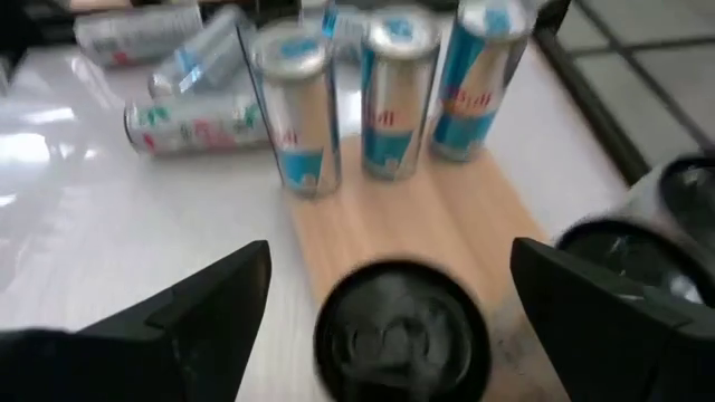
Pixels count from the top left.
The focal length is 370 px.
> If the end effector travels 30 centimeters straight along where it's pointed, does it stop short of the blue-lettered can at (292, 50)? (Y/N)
N
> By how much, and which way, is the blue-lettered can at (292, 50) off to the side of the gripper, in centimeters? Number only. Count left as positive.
+5.0
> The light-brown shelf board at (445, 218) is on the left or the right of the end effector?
right
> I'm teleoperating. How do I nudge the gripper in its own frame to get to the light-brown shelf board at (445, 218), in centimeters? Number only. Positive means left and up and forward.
[-6.7, -6.9, +19.2]
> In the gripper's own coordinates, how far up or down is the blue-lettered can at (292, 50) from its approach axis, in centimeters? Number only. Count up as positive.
+6.3
